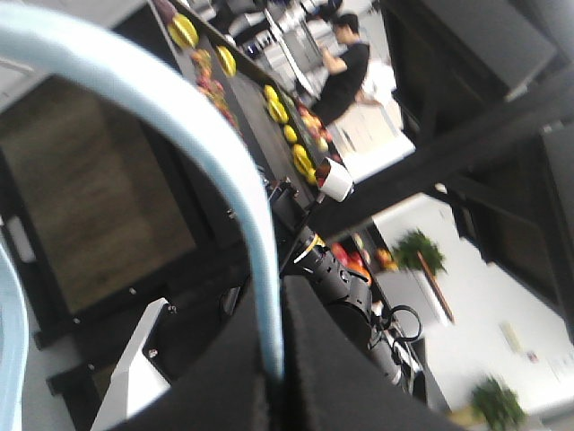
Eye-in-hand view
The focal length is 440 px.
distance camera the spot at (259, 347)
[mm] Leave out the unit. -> 82
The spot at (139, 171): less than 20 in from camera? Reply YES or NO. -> NO
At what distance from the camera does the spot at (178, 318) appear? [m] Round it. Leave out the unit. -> 0.43
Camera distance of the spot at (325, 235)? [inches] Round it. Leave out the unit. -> 41
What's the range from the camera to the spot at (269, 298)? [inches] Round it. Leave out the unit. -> 4
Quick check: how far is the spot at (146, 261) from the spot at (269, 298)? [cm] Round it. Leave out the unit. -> 118
